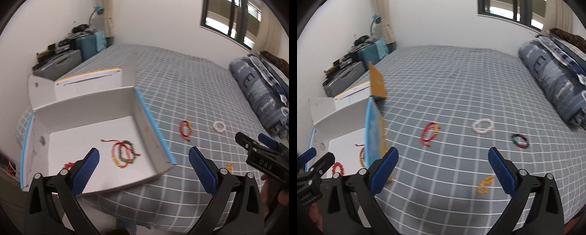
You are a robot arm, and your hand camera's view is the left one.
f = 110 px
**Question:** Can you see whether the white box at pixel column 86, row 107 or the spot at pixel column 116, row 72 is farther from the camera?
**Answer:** The spot at pixel column 116, row 72

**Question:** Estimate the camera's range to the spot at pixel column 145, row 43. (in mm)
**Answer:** 1050 millimetres

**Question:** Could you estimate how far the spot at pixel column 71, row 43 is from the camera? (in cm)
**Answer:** 69.1 centimetres

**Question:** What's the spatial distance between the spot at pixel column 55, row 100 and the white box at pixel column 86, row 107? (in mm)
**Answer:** 275 millimetres

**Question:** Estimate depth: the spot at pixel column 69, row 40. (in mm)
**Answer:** 661 millimetres

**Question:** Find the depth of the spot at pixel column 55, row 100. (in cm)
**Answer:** 39.5 centimetres

